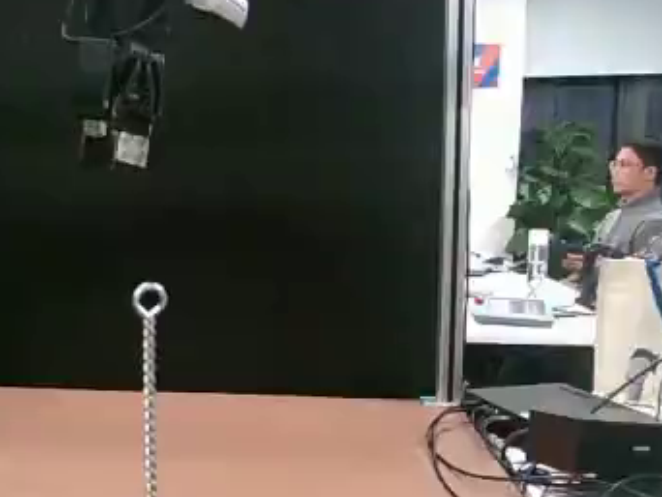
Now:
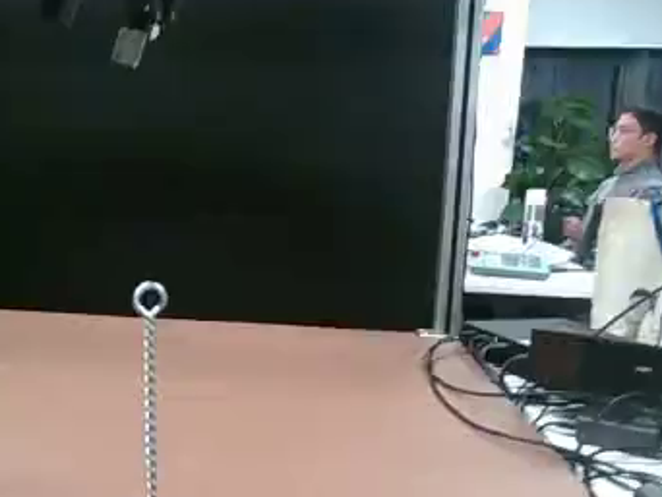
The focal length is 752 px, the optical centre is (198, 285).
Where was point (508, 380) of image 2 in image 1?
[510, 454]
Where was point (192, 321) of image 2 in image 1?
[194, 394]
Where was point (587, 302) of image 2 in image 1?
[592, 353]
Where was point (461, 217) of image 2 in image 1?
[459, 281]
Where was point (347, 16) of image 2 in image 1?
[338, 93]
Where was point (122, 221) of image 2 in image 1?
[126, 297]
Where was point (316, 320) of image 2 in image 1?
[319, 388]
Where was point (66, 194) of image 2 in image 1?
[70, 272]
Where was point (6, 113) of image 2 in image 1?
[10, 195]
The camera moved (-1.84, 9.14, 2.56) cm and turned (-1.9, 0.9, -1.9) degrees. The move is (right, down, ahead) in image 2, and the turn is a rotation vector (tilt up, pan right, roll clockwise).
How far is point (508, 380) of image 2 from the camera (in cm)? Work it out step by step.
Match in image 1: (510, 454)
Lens distortion: small
With the camera's turn undone = (510, 454) rotated by (1.9, -0.9, 1.9) degrees = (489, 437)
Shift in y = 437 - 380 = 57 px
Pixels from centre = 437 - 285 = 152 px
Depth = (focal length * move down - pixels from centre * move ahead) / shift = (752 * 9.14 - 152 * 2.56) / 57 = (6873.28 - 389.12) / 57 = 6484.16 / 57 = 113.8 cm
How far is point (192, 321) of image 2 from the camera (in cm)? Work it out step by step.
Match in image 1: (194, 394)
Lens distortion: small
With the camera's turn undone = (194, 394) rotated by (1.9, -0.9, 1.9) degrees = (179, 368)
Shift in y = 368 - 321 = 47 px
Pixels from centre = 368 - 285 = 83 px
Depth = (focal length * move down - pixels from centre * move ahead) / shift = (752 * 9.14 - 83 * 2.56) / 47 = (6873.28 - 212.48) / 47 = 6660.8 / 47 = 141.7 cm
